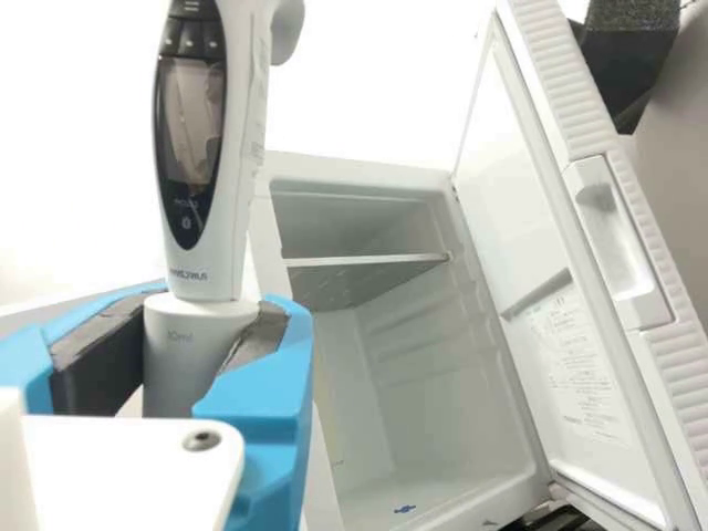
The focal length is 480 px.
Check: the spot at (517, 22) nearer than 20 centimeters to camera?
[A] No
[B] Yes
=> A
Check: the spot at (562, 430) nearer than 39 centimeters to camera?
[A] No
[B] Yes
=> A
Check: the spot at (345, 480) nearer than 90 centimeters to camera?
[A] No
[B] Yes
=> B
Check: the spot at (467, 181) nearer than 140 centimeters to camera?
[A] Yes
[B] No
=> A
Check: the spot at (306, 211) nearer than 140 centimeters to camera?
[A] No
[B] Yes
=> B
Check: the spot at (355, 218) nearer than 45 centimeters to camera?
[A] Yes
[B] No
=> B
